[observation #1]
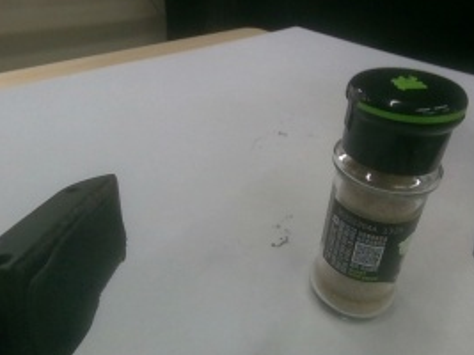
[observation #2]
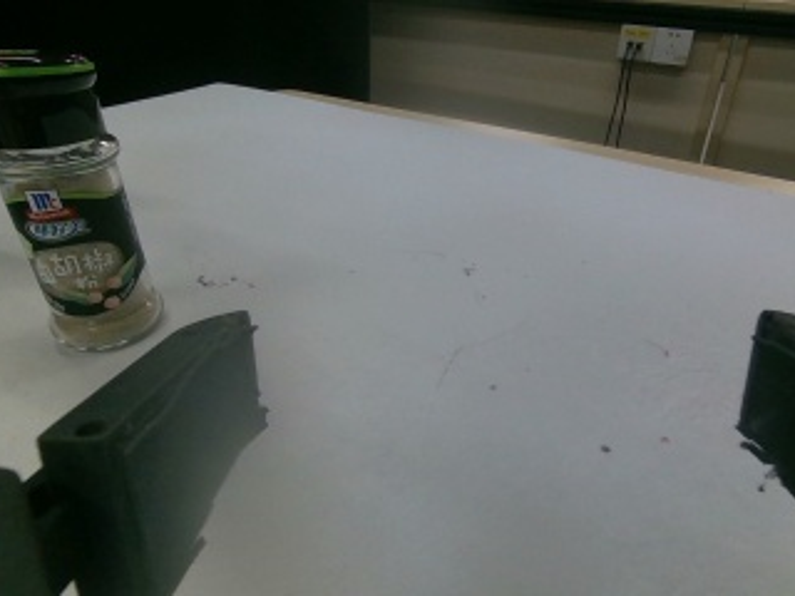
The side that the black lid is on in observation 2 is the left.
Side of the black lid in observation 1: right.
